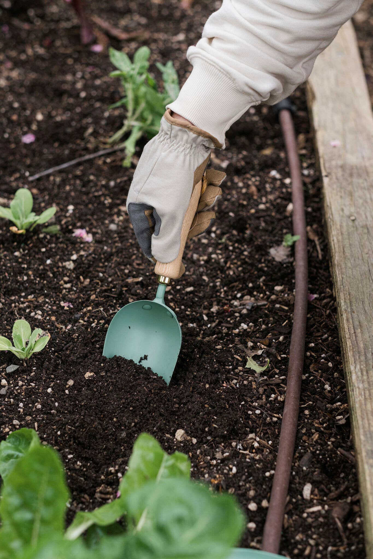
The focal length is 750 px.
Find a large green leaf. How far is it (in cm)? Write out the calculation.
Position in the image: (134, 479)
Edge pixels: (68, 538), (180, 452)
Size in pixels = √((180 - 68)² + (538 - 452)²) = 141 px
Actual size ≈ 12.8 cm
Distance = focal length · actual size / size in pixels = 750 · 12.8 / 141 = 68.1 cm
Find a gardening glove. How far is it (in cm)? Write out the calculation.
Position in the image: (172, 188)
Edge pixels: (153, 260), (187, 124)
Size in pixels = √((187 - 153)² + (260 - 124)²) = 140 px
Actual size ≈ 15.9 cm
Distance = focal length · actual size / size in pixels = 750 · 15.9 / 140 = 85.2 cm
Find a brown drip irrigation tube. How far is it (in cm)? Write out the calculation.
Position in the image: (295, 344)
Edge pixels: (275, 552), (288, 102)
Size in pixels = √((288 - 275)² + (552 - 102)²) = 450 px
Actual size ≈ 54.7 cm
Distance = focal length · actual size / size in pixels = 750 · 54.7 / 450 = 91.2 cm
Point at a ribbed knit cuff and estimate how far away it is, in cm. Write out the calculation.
Position in the image: (210, 100)
Edge pixels: (190, 75), (231, 123)
Size in pixels = √((231 - 190)² + (123 - 75)²) = 63 px
Actual size ≈ 6.9 cm
Distance = focal length · actual size / size in pixels = 750 · 6.9 / 63 = 82.1 cm
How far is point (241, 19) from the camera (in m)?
0.785
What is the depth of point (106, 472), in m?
0.823
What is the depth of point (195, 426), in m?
0.867
